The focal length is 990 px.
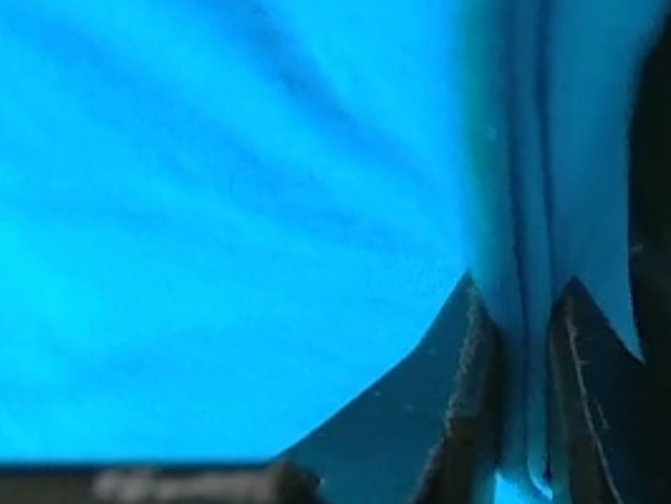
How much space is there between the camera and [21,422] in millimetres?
232

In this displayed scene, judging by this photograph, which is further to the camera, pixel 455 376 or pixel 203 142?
pixel 203 142

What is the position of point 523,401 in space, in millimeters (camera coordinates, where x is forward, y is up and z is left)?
(127, -19, -24)

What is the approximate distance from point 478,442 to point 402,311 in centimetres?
5.5

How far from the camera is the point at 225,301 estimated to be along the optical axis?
0.174m

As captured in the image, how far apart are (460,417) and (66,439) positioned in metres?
0.149

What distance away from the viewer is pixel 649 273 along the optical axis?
153mm

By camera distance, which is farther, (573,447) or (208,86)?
(208,86)

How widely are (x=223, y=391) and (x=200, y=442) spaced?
0.017 m

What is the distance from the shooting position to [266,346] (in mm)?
175

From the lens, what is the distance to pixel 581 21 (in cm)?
11.1

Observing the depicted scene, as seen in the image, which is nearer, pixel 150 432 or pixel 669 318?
pixel 669 318

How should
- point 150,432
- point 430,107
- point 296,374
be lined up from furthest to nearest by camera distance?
point 150,432 > point 296,374 > point 430,107

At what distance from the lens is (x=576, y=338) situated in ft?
0.375

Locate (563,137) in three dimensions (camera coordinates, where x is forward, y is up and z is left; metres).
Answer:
(0.119, 0.014, -0.028)

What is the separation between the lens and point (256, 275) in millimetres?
166

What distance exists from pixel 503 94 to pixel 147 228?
0.255ft

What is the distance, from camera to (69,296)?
0.642 ft

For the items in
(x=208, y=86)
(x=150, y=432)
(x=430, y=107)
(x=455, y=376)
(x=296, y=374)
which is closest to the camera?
(x=455, y=376)

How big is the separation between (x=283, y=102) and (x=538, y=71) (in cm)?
4.1

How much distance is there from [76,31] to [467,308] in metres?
0.076

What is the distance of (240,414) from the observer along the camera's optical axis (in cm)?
18.9

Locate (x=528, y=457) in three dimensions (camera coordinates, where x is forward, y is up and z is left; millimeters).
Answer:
(128, -27, -25)
